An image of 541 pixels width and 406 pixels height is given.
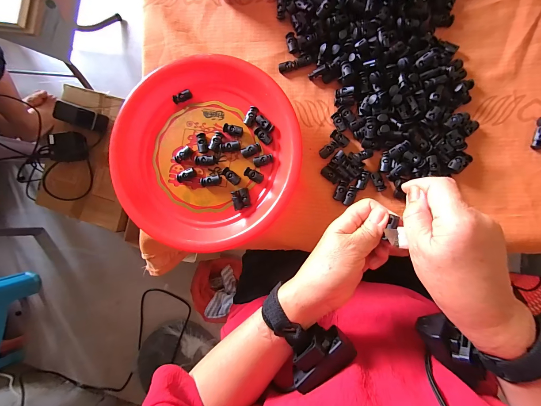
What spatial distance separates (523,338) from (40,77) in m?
1.51

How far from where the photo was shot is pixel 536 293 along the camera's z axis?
1.922ft

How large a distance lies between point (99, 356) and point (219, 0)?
4.070 ft

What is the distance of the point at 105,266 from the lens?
40.85 inches

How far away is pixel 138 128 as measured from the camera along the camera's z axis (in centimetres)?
36.6

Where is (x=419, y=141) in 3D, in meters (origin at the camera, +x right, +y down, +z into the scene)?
(0.190, -0.079, 0.326)

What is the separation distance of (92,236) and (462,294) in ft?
3.89

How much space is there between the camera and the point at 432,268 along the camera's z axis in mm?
220

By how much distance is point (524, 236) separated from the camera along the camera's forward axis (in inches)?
12.84

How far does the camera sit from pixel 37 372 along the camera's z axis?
0.89m

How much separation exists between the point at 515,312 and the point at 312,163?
25.2cm

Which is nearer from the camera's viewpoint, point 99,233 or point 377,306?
point 377,306

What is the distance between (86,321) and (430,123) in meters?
1.27

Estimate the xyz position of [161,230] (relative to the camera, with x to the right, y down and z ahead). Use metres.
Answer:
(-0.148, 0.037, 0.345)

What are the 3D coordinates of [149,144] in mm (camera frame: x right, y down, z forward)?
(-177, -85, 373)

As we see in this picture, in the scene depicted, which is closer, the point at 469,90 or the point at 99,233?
the point at 469,90

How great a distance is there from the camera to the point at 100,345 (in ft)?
3.27

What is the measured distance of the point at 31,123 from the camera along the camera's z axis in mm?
900

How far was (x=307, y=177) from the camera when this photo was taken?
14.06 inches

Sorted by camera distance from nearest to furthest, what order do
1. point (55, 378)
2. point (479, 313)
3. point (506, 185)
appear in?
1. point (479, 313)
2. point (506, 185)
3. point (55, 378)

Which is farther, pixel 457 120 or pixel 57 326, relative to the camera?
pixel 57 326

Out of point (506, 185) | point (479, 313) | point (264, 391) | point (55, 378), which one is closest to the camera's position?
point (479, 313)

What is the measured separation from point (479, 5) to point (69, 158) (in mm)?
966
